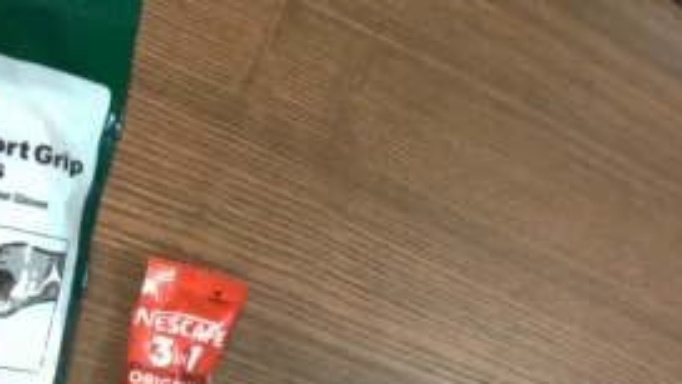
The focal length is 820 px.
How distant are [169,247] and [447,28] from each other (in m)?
0.13

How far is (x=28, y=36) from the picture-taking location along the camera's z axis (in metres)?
0.22

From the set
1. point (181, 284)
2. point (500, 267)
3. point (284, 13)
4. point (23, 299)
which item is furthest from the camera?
point (500, 267)

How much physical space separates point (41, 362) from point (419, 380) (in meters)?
0.14

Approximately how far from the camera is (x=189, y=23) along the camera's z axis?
0.26m

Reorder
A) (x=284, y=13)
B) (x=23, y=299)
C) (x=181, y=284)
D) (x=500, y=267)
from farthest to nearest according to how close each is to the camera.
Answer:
(x=500, y=267) → (x=284, y=13) → (x=181, y=284) → (x=23, y=299)

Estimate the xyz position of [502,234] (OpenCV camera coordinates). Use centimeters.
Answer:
(5.7, 1.5, 32.1)

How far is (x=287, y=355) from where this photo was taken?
27.3 centimetres

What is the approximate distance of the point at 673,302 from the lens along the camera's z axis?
1.197 feet

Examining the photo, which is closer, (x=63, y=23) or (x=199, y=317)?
(x=63, y=23)

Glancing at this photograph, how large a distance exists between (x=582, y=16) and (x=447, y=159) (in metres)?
0.09

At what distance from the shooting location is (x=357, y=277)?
28.8 centimetres

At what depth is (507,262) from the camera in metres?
0.32

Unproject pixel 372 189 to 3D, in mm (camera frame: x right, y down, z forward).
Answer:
(9, -1, 291)

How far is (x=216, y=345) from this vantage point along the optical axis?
0.25 metres

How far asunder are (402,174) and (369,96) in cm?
3.0

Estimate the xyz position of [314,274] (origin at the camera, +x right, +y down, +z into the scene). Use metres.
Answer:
(-0.010, 0.028, 0.279)

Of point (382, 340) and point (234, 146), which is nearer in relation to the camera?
point (234, 146)

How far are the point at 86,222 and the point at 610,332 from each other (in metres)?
0.21

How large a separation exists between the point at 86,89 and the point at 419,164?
0.12 meters

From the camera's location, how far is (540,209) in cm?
33.0

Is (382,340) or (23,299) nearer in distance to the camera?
(23,299)

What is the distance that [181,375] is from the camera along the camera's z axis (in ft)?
0.80
